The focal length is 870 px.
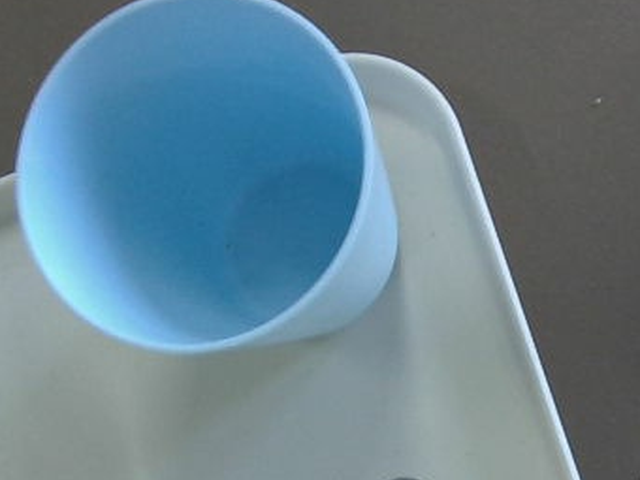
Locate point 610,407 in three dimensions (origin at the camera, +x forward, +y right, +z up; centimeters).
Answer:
(22.9, 7.9, -4.6)

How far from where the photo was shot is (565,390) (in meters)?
0.23

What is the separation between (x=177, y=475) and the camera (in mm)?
257

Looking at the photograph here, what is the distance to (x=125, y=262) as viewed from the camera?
0.21 m

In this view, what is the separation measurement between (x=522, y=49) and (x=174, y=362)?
0.14 m

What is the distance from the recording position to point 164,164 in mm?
233

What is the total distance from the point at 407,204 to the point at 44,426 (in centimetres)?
13.0

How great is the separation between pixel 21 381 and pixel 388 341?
0.381 feet

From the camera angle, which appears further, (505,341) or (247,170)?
(247,170)

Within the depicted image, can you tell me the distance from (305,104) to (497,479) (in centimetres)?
11.3

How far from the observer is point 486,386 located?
23.7cm

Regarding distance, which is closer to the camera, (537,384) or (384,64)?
(537,384)

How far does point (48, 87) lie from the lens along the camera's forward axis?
194 mm

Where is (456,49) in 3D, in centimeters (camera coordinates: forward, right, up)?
(26.1, 4.1, 5.6)

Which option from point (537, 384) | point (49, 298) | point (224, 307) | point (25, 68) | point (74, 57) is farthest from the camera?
point (25, 68)

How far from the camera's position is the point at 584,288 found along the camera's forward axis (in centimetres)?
23.7

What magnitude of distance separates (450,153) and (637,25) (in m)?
0.07

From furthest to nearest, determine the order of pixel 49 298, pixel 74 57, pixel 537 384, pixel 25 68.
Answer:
pixel 25 68 → pixel 49 298 → pixel 537 384 → pixel 74 57

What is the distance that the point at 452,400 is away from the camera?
0.24 metres

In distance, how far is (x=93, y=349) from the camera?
0.893 ft

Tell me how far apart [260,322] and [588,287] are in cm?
9.5

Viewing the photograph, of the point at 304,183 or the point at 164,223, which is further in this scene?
the point at 304,183

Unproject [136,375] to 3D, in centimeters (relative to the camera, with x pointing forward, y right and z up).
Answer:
(26.7, -5.5, -4.1)
